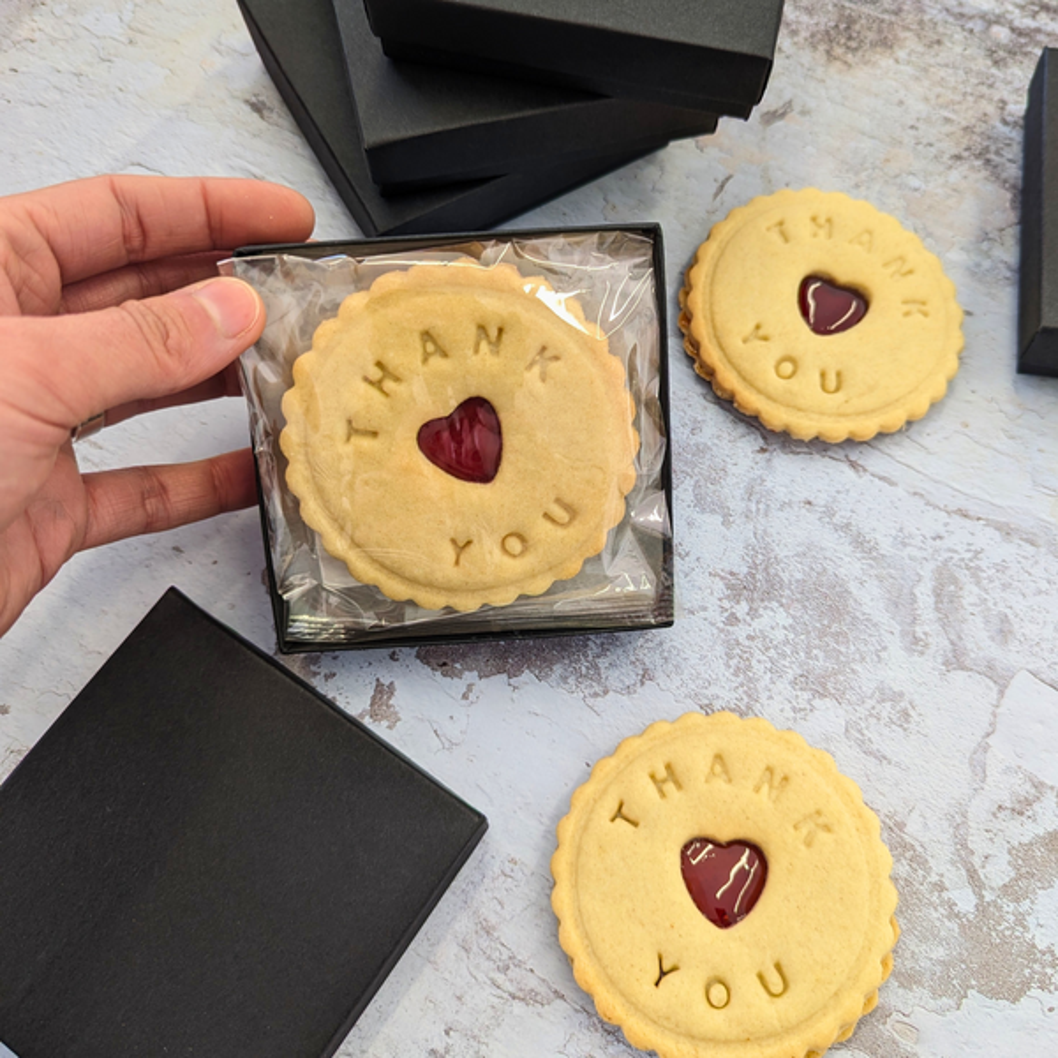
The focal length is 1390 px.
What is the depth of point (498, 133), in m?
0.32
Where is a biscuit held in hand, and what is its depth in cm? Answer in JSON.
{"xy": [461, 436], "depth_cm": 29.5}
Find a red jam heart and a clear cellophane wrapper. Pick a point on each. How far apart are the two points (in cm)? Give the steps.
Red jam heart: pixel (723, 879), depth: about 30.7 cm
Clear cellophane wrapper: pixel (563, 603), depth: about 30.8 cm
Offset in the image plane: about 7.0 cm
Depth offset = 30.8 - 30.7 = 0.1 cm
Straight-line distance = sqrt(offset in the image plane^2 + depth offset^2) = sqrt(7.0^2 + 0.1^2) = 7.0 cm
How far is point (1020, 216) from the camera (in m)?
0.35
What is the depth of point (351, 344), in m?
0.29
